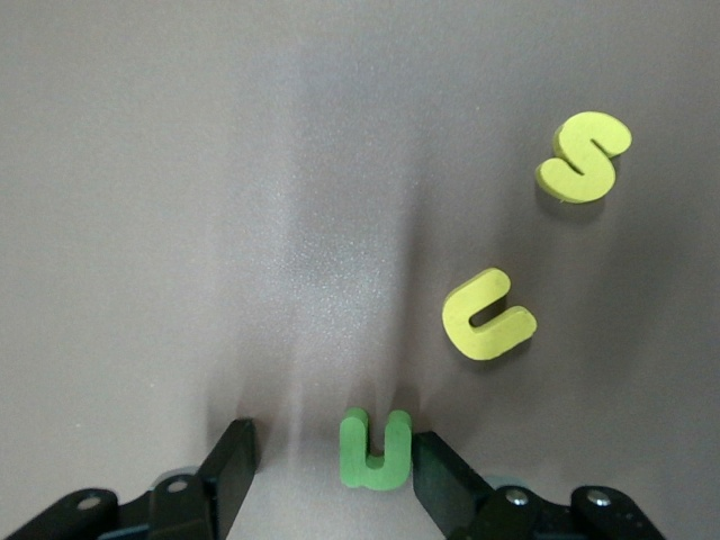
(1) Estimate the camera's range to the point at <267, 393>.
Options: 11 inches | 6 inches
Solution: 6 inches
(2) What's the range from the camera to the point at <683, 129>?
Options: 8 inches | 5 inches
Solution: 5 inches
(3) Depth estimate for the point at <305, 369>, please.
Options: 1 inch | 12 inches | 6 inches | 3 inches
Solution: 6 inches
